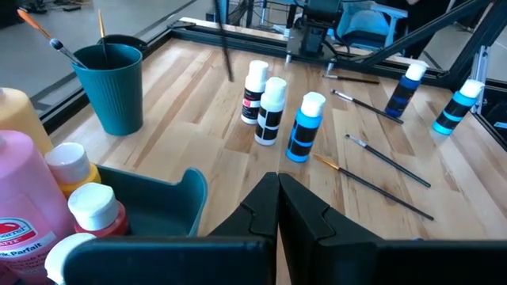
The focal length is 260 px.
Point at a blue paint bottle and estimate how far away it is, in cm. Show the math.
Location: (309, 115)
Opposite edges: (294, 123), (317, 131)
Size in the image = sqrt((317 - 294)^2 + (131 - 123)^2) = 24 px
True size: about 3.2 cm
Distance from the camera = focal length * true size / size in the image = 260 * 3.2 / 24 = 34.7 cm
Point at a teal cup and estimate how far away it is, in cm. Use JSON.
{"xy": [112, 78], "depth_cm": 29.9}
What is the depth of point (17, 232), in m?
0.15
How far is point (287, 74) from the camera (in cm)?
59.1
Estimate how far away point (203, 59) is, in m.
0.59
